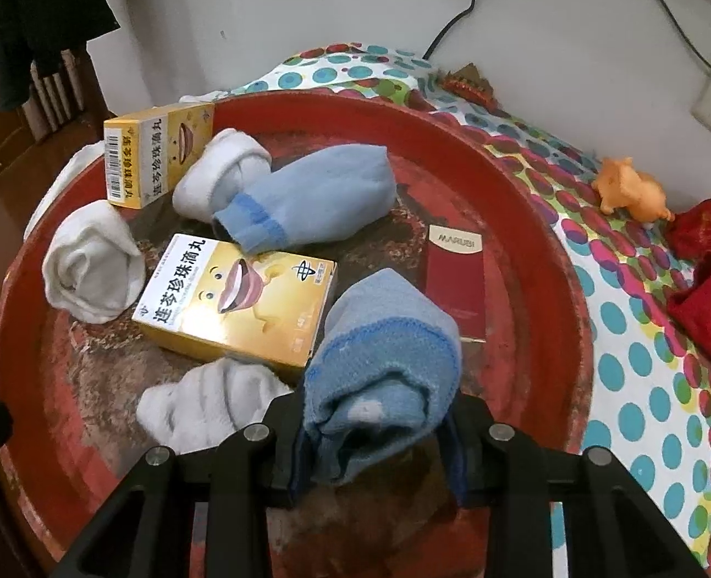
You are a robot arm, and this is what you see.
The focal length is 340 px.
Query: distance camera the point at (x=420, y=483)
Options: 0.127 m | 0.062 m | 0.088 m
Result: 0.127 m
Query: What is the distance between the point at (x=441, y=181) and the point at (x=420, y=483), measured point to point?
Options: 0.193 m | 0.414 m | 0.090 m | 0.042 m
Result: 0.193 m
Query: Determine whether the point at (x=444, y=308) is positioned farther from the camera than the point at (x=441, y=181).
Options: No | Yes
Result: No
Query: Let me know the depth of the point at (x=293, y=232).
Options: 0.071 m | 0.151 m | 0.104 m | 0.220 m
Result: 0.151 m
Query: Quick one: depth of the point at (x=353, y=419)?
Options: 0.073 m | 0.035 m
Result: 0.073 m
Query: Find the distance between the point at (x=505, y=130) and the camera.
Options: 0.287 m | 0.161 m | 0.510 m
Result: 0.287 m
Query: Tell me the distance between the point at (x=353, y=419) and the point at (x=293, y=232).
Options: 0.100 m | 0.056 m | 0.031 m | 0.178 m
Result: 0.100 m
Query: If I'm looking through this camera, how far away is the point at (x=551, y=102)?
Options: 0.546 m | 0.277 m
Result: 0.277 m
